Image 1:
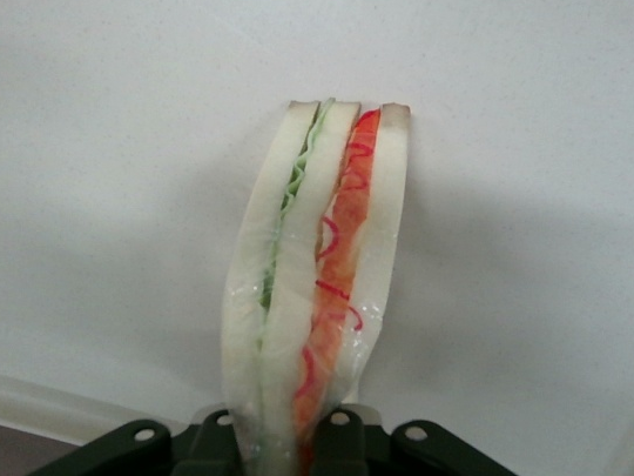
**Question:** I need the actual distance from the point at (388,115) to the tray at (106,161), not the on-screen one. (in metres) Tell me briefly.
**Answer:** About 0.119 m apart.

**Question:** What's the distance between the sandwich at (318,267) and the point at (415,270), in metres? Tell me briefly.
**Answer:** Roughly 0.082 m in a straight line.

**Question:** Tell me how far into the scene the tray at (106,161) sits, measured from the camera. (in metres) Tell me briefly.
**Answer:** Close to 0.194 m.

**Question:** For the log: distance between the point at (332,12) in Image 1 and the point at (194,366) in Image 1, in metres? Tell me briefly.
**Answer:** Somewhere around 0.168 m.

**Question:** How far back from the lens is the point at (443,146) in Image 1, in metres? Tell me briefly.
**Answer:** Roughly 0.182 m.

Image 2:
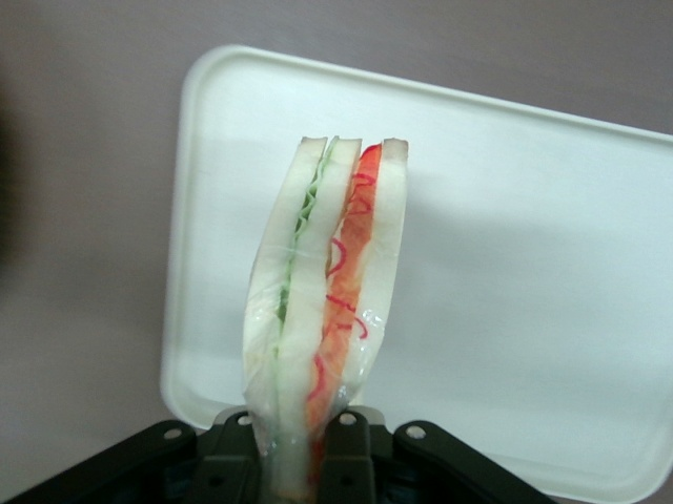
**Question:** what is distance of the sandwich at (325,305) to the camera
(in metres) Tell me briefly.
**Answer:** 0.135 m.

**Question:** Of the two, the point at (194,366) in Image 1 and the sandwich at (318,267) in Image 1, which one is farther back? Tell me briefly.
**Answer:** Farther: the point at (194,366) in Image 1

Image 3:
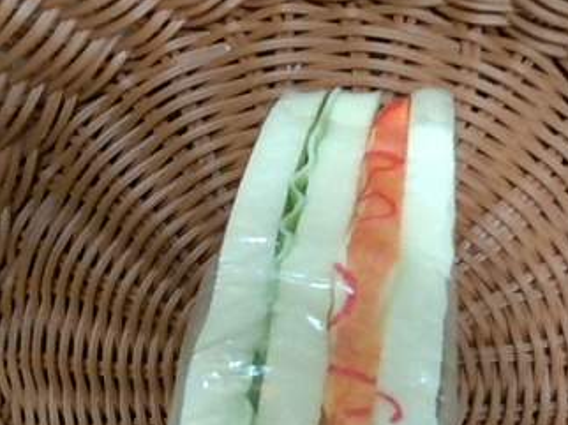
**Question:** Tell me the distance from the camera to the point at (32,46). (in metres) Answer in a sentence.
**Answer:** I'd estimate 0.188 m.

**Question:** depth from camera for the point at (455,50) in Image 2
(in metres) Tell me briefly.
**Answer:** 0.236 m or so.

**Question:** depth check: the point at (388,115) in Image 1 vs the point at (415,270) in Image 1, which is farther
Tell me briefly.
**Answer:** The point at (415,270) in Image 1.

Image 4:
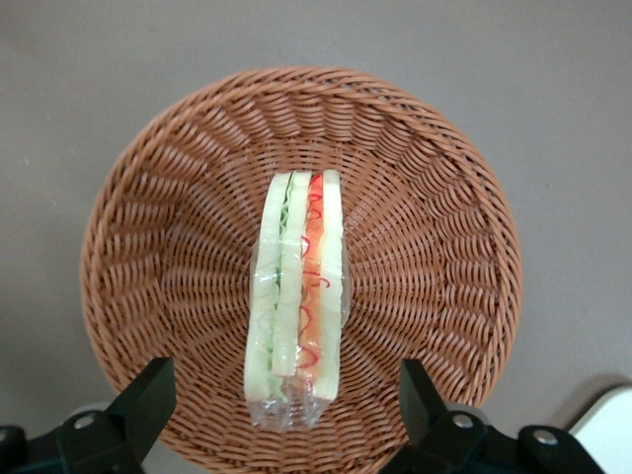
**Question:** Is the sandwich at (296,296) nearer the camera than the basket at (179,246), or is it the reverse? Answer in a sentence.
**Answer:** The sandwich is closer to the camera.

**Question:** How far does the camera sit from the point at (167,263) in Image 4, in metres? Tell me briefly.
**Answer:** 0.295 m from the camera.

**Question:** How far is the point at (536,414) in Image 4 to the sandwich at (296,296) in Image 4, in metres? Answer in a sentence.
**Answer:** My estimate is 0.263 m.

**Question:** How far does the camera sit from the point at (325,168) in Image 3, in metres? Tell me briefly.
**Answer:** Depth: 0.157 m.

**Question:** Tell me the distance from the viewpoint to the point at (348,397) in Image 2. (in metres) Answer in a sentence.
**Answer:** It's 0.127 m away.

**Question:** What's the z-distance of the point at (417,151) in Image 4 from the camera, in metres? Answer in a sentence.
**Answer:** I'd say 0.252 m.

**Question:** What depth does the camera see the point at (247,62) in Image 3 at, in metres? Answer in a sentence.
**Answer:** It's 0.203 m away.

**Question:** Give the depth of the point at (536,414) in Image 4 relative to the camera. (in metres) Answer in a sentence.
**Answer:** Its depth is about 0.329 m.

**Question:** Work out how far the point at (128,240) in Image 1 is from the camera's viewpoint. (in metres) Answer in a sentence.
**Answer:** I'd estimate 0.204 m.

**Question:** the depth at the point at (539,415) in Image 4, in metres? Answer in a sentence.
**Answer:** It's roughly 0.329 m from the lens.

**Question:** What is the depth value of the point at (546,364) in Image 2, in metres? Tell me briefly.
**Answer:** Depth: 0.290 m.

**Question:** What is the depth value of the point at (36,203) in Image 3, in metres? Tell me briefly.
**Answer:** 0.217 m from the camera.

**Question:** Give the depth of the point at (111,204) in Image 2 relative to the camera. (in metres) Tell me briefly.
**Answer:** About 0.273 m from the camera.

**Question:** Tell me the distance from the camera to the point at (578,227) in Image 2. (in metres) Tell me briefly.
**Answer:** 0.261 m or so.

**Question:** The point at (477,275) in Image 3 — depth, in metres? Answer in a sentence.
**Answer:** The point at (477,275) in Image 3 sits about 0.199 m away.

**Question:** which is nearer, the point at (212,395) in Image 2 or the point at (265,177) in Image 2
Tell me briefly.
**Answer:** The point at (265,177) in Image 2, I think.

